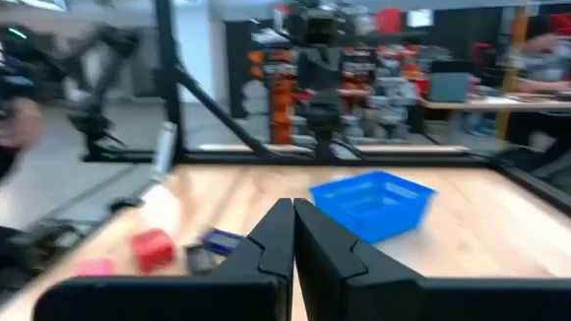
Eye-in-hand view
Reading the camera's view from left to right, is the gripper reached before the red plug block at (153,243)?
no
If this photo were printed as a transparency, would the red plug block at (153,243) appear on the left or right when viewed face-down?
right
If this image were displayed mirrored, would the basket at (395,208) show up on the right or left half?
left
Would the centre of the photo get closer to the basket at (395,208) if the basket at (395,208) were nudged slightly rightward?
no
